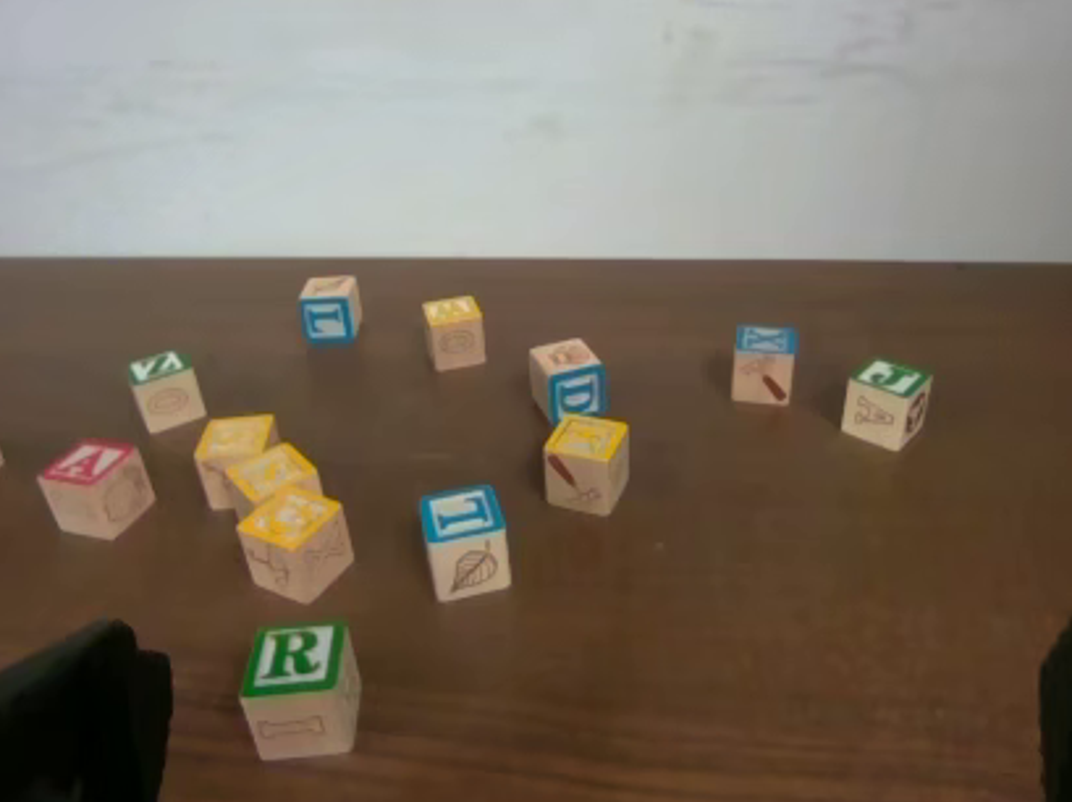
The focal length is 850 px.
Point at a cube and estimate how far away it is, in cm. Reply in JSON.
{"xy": [93, 483], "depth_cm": 36.7}
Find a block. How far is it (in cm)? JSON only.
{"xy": [297, 695], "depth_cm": 26.7}
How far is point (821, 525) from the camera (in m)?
0.369
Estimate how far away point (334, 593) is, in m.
0.344
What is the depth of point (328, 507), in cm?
34.6
